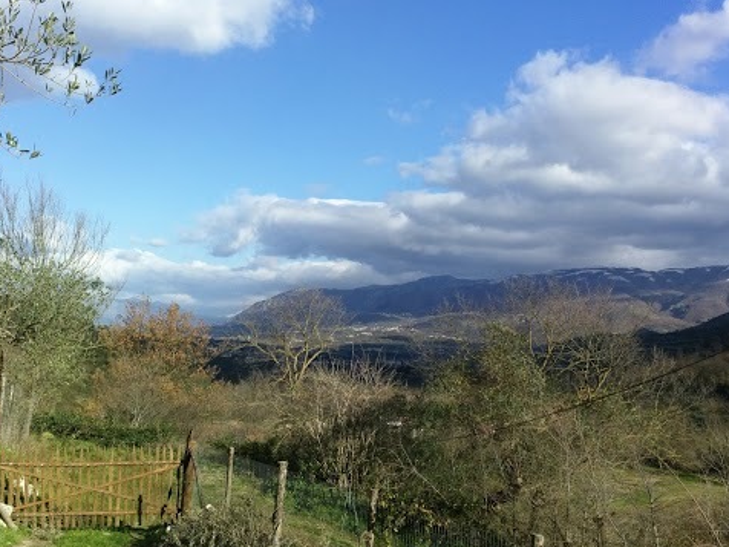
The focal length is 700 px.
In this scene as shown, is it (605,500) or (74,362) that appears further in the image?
(74,362)

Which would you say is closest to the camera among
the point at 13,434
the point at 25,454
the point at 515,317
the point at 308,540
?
the point at 308,540

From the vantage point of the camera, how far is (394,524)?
1787cm

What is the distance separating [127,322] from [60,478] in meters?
32.4

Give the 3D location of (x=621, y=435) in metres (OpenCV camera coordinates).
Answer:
(6.91, 4.38, 18.56)

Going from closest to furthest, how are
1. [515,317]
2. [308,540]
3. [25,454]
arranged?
[308,540] < [25,454] < [515,317]

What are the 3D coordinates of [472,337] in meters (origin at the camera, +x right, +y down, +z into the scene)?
(3.54, 2.12, 22.72)

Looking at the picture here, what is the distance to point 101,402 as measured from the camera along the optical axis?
101ft

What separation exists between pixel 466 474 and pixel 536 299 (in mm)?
7902

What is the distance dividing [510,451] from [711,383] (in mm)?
27124

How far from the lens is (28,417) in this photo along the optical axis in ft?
62.3

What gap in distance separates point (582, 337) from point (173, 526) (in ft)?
54.0

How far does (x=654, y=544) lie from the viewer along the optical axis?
1067cm

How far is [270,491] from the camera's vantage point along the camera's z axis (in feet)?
67.6

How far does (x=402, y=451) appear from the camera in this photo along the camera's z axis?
2036 centimetres

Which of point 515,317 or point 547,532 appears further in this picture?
point 515,317

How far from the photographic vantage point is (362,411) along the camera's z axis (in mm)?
22414

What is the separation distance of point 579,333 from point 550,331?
4.76 feet

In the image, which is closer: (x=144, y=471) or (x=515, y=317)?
(x=144, y=471)

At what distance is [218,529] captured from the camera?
1100 centimetres

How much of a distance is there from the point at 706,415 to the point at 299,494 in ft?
51.7

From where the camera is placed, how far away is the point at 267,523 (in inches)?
443

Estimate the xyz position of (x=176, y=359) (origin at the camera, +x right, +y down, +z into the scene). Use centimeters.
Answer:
(-1123, 516, 4156)
